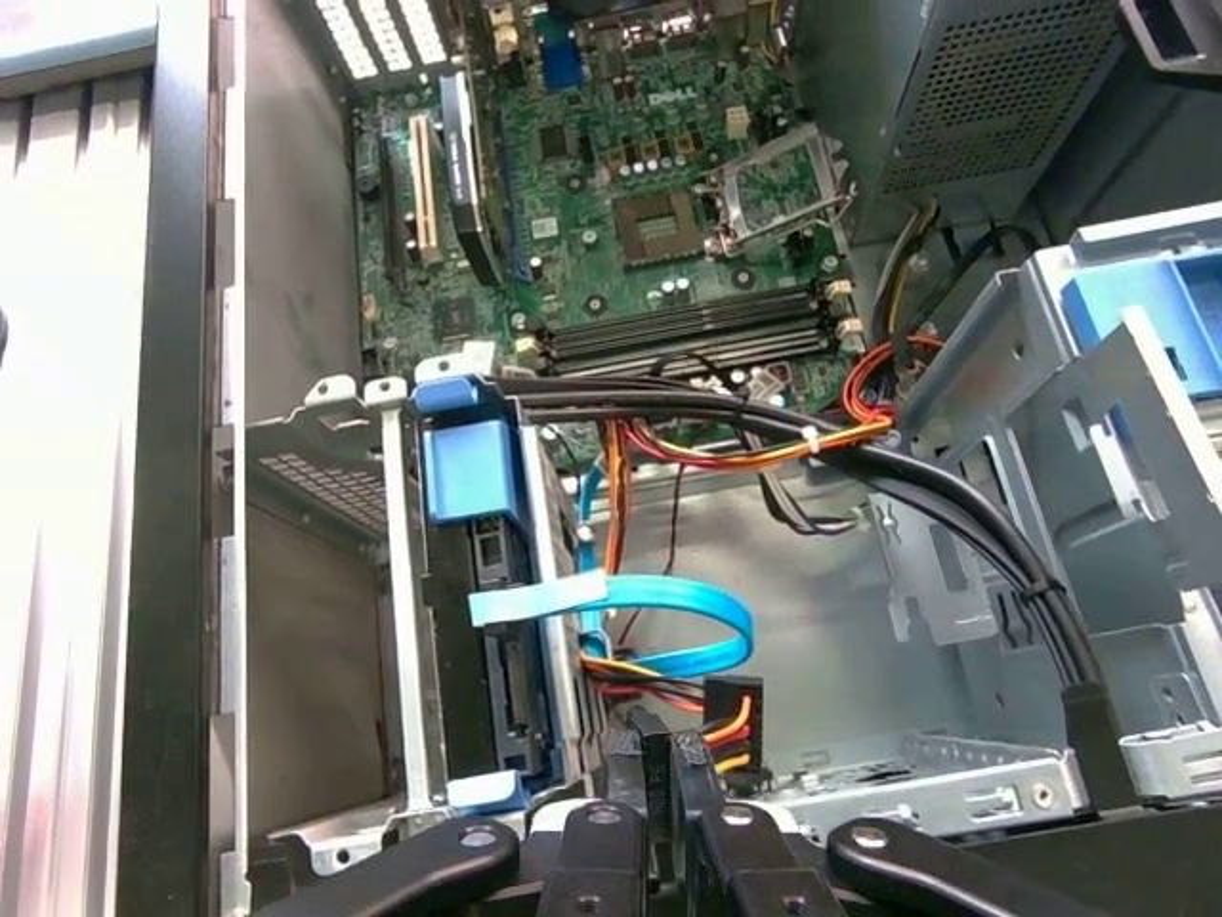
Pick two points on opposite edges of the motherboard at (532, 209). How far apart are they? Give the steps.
True span ~ 25.5 cm
Opposite edges: (358, 209), (842, 209)
Span in the image = 842 - 358 = 484 px
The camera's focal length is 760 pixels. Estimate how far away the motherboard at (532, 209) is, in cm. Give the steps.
Depth = focal length * true span / span in the image = 760 * 25.5 / 484 = 40.0 cm
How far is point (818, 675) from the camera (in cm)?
33.4
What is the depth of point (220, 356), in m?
0.214
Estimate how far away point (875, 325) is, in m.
0.353
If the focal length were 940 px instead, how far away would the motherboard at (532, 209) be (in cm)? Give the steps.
Depth = focal length * true span / span in the image = 940 * 25.5 / 484 = 49.5 cm
